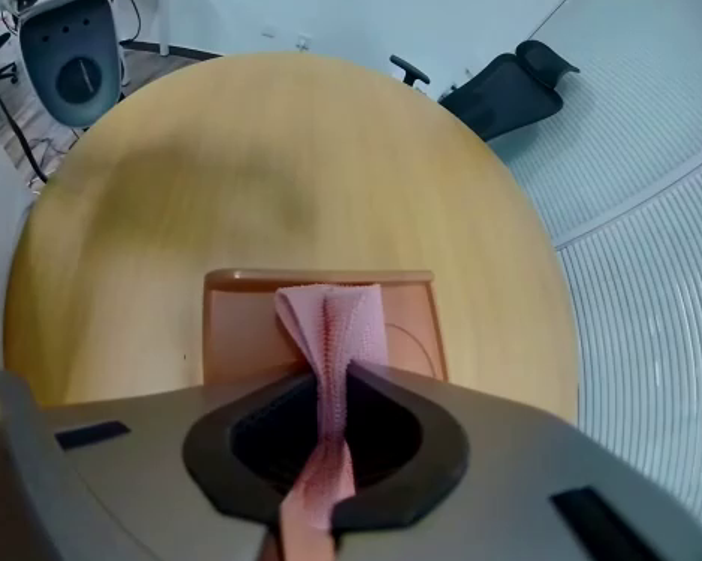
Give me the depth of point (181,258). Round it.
It's roughly 0.16 metres from the lens.

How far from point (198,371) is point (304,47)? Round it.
Estimated: 1.90 metres.

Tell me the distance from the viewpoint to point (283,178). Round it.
About 0.22 metres from the camera.

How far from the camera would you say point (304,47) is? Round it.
1.06 metres, roughly.

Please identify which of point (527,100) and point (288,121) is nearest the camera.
It's point (288,121).

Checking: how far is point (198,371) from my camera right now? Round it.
Roughly 0.14 metres.

